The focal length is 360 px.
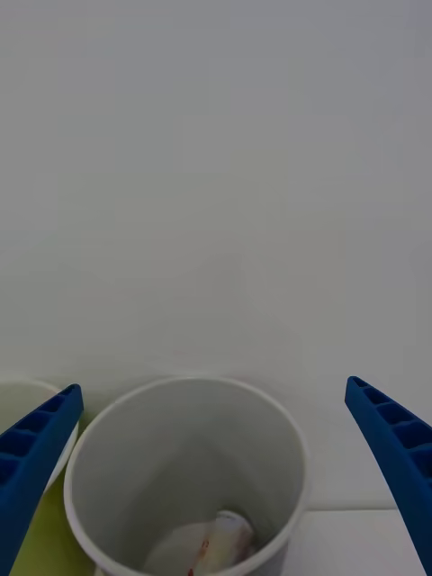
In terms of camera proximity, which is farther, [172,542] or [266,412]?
[172,542]

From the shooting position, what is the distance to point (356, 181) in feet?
1.034

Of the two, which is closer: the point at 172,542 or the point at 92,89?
the point at 92,89

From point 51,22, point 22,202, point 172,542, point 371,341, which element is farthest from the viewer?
point 172,542

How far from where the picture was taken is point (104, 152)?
307 millimetres

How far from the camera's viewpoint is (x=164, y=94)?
0.951 ft

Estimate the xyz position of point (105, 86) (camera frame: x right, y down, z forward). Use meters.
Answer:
(-0.087, -0.167, 0.287)

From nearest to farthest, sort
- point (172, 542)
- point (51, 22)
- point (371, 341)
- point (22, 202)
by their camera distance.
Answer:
1. point (51, 22)
2. point (22, 202)
3. point (371, 341)
4. point (172, 542)

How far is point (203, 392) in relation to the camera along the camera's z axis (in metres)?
0.394

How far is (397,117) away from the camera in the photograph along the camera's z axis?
0.295 m

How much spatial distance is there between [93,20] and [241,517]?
0.522 metres

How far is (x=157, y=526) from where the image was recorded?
16.74 inches

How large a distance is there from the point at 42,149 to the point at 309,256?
26.0 cm

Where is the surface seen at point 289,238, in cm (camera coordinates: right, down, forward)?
(7.3, -5.0, 33.6)

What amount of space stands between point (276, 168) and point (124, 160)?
0.134 m

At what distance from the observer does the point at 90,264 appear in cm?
34.6

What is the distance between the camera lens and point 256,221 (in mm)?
330

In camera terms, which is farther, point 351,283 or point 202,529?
point 202,529

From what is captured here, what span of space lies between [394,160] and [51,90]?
11.72 inches

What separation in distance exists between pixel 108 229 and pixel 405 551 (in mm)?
523

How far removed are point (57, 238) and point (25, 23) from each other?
17.0 cm

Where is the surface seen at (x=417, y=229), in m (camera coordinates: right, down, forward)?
(0.194, -0.058, 0.331)

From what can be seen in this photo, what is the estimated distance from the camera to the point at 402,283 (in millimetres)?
353
